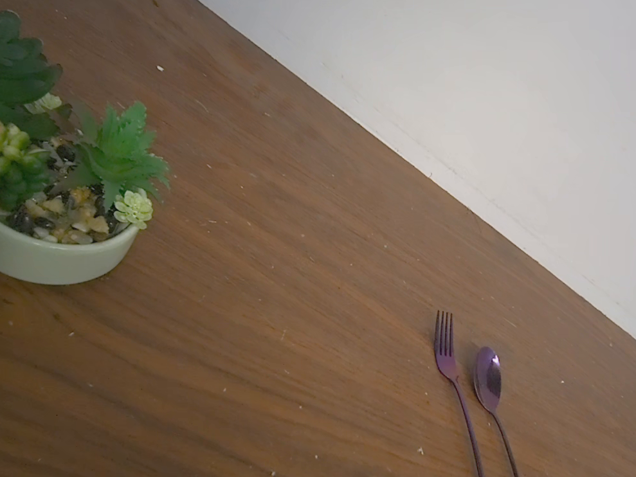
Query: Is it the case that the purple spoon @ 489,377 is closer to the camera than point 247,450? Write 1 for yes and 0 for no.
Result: 0
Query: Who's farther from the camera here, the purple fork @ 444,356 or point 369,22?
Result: point 369,22
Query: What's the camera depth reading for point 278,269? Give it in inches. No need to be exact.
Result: 15 inches
